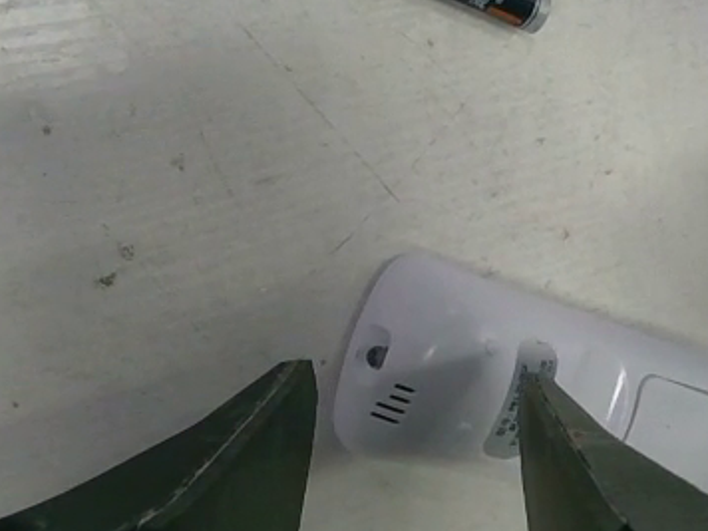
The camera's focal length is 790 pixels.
the surface at (699, 444) camera range - 19.2 cm
the surface at (187, 480) distance from the surface at (452, 140) - 10.8 cm
measured depth of the surface at (452, 140) - 17.6 cm
distance between the surface at (46, 374) and the surface at (498, 500) - 11.3 cm
range to the surface at (187, 480) - 9.1 cm
the surface at (418, 388) to the surface at (436, 408) straight line - 0.6 cm
